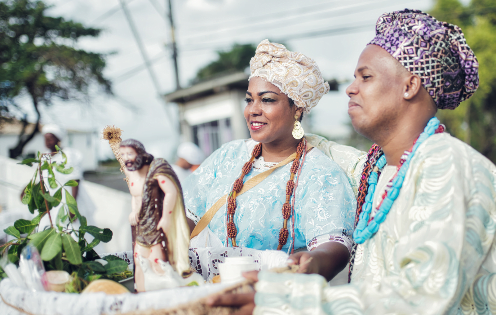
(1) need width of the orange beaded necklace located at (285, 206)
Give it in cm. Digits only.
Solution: 18.0
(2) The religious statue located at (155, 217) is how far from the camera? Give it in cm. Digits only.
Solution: 107.4
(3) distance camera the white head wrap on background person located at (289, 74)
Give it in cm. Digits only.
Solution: 148.9
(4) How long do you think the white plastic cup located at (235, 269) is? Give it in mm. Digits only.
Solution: 76
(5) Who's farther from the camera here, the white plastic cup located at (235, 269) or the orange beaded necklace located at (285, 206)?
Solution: orange beaded necklace
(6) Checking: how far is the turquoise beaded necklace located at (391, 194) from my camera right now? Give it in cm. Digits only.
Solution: 116.2
